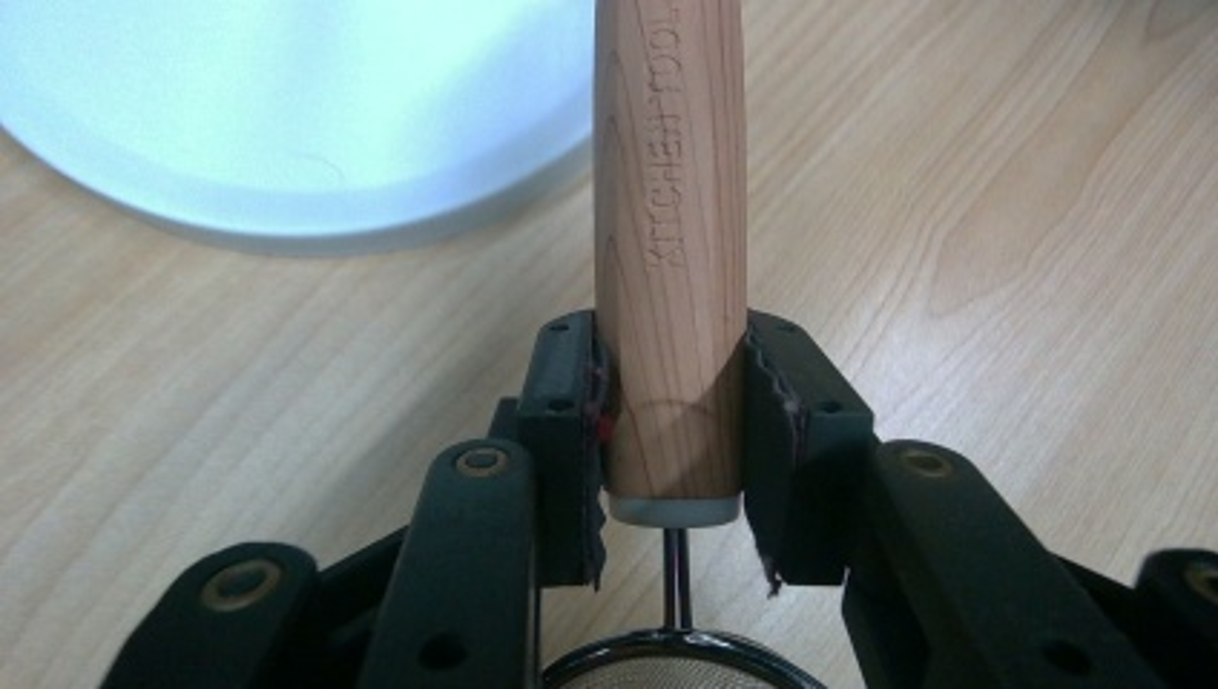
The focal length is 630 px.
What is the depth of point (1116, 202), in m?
0.185
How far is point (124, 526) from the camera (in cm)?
14.5
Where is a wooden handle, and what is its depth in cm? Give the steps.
Position in the image: (670, 55)
Opposite edges: (596, 264), (742, 264)
Size in pixels = 742 - 596 = 146 px
Real size ≈ 2.3 cm
Distance from the camera = focal length × real size / size in pixels = 630 × 2.3 / 146 = 9.9 cm
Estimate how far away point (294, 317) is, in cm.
15.9
